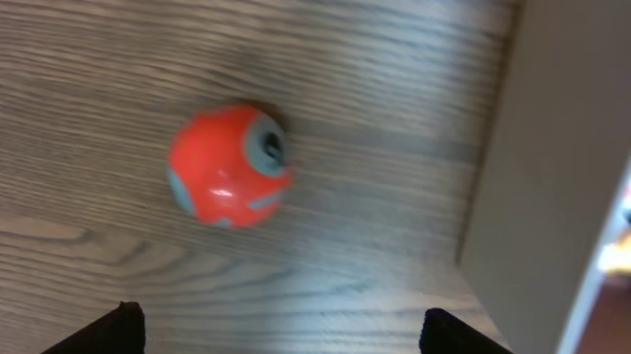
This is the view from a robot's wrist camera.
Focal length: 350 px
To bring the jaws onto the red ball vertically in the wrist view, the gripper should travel 0.7 in up.
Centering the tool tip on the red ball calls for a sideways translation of 0.9 in left.
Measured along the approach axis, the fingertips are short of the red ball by 2.5 in.
